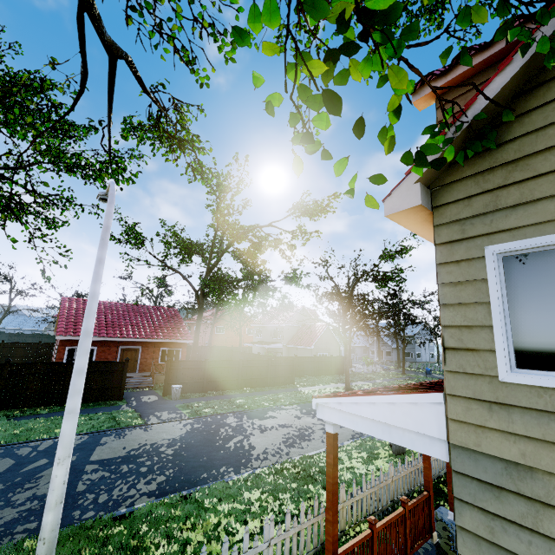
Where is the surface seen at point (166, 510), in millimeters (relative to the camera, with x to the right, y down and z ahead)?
(-2918, 6096, 7266)

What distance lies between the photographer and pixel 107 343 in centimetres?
2305

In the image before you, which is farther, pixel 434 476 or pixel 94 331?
pixel 94 331

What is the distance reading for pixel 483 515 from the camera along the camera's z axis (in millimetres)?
2691

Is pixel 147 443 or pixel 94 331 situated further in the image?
pixel 94 331

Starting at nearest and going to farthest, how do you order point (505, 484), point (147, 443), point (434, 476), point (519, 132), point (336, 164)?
1. point (336, 164)
2. point (505, 484)
3. point (519, 132)
4. point (434, 476)
5. point (147, 443)

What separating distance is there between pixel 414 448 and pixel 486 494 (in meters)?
0.73

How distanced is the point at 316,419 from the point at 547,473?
50.7ft

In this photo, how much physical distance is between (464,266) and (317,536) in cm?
704

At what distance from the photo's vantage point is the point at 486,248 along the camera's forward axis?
3039 millimetres

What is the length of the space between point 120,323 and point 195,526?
2205cm

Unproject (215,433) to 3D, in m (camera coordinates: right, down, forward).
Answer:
(-2.96, 7.44, 13.27)

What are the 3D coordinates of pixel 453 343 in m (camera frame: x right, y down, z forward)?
(1.99, 0.75, 3.12)

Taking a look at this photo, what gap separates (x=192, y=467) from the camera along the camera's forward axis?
9.75 meters

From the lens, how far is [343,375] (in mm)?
34656

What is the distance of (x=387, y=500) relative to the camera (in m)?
7.66

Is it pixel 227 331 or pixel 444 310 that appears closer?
pixel 444 310

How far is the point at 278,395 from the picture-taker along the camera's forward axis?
853 inches

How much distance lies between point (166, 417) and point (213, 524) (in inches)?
394

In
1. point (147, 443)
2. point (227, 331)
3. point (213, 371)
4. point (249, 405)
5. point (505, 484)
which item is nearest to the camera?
point (505, 484)

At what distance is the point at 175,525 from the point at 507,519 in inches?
278

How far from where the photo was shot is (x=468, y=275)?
313cm

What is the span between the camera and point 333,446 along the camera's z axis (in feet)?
14.1
